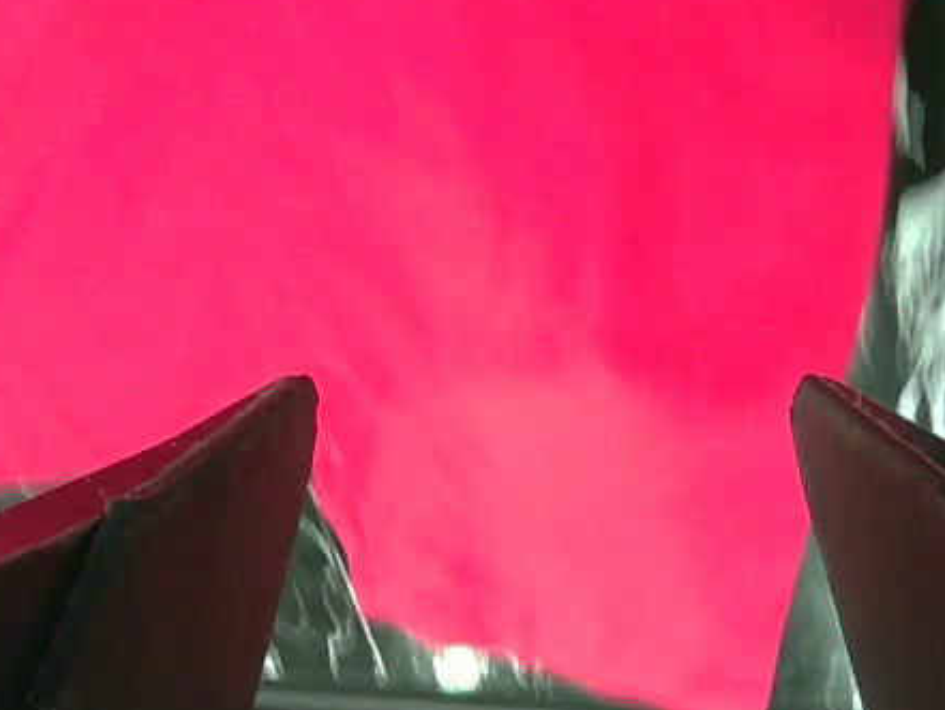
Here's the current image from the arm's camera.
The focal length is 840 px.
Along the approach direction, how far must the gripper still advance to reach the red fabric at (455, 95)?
About 13.7 cm
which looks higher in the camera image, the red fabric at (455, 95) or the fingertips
The red fabric at (455, 95)
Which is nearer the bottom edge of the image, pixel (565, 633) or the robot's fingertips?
Pixel (565, 633)
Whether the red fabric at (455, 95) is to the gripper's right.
No
